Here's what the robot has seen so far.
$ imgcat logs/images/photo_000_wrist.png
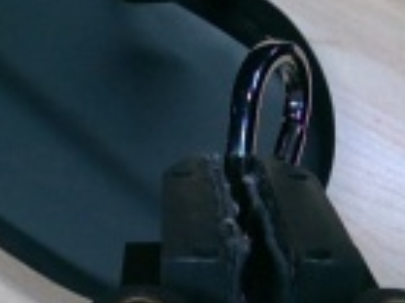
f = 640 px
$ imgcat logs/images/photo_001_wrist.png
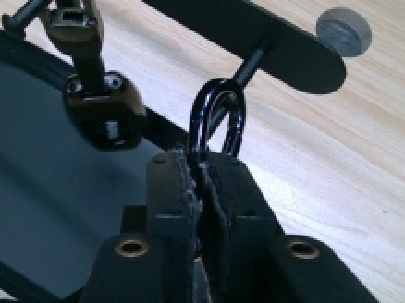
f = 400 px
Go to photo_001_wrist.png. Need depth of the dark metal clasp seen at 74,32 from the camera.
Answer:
approx. 14.5 cm
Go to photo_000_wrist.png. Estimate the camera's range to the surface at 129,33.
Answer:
approx. 30.9 cm
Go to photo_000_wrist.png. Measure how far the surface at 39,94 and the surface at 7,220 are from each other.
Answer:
approx. 6.1 cm
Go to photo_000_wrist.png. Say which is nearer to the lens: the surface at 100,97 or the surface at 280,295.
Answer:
the surface at 280,295
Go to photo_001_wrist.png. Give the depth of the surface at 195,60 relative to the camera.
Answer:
approx. 33.7 cm
